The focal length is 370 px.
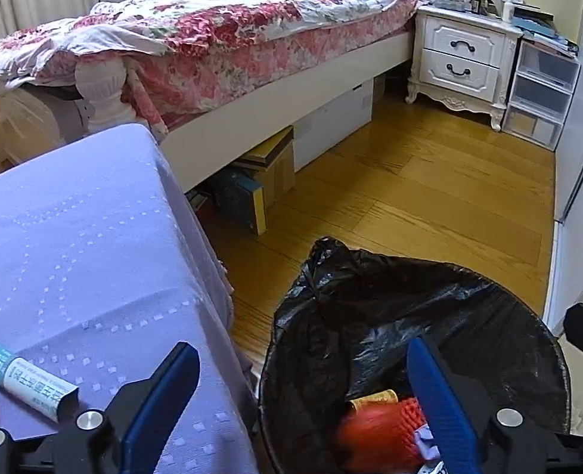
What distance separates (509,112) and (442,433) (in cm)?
193.2

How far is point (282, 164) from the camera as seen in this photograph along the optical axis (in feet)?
3.703

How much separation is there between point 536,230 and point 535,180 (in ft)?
1.163

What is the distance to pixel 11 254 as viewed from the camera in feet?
0.670

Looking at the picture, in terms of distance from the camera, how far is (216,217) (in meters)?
1.130

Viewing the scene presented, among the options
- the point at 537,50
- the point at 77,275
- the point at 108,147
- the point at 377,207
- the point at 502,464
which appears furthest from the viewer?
the point at 537,50

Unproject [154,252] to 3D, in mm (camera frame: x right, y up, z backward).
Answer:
(-77, -8, -195)

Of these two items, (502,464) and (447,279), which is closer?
(502,464)

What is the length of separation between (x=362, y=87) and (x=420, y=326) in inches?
51.74

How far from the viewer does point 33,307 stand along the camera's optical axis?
0.169 meters

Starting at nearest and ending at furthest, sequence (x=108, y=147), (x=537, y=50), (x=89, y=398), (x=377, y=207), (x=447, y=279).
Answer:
(x=89, y=398)
(x=108, y=147)
(x=447, y=279)
(x=377, y=207)
(x=537, y=50)

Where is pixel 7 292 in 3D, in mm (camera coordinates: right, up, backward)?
(-180, -33, -178)

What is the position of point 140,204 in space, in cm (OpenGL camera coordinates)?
(-10.0, 2.2, -22.9)

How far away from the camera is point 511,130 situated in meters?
1.585

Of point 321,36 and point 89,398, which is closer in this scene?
point 89,398

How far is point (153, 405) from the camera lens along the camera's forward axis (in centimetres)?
8.2

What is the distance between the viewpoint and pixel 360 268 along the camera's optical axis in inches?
13.58

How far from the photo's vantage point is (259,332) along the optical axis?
83.7cm

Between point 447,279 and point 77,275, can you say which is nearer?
point 77,275

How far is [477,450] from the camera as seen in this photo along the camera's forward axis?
61mm

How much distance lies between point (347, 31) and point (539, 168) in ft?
3.408

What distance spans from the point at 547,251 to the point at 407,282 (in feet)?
3.157

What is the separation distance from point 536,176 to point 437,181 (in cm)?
51.7
